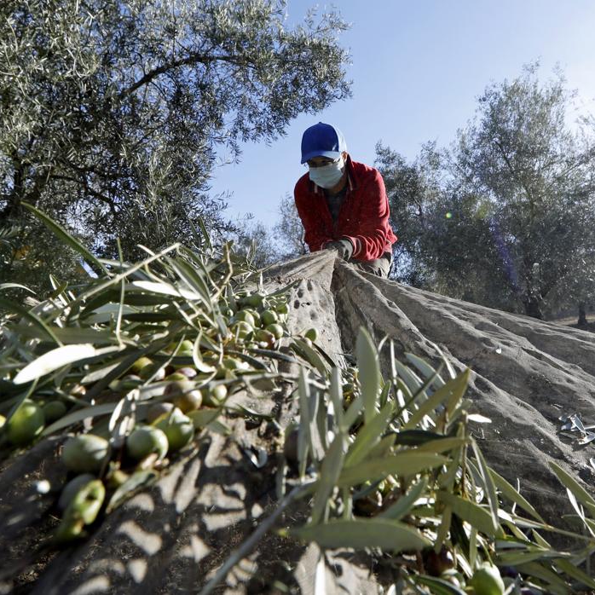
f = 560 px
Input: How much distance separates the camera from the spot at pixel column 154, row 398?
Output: about 34.3 cm
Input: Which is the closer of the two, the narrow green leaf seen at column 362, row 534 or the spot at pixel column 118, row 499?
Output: the narrow green leaf seen at column 362, row 534
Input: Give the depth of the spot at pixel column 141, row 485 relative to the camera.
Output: about 30.9 cm
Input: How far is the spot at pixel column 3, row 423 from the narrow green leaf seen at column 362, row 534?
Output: about 20.1 cm
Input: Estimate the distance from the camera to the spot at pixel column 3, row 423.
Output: about 30.8 cm
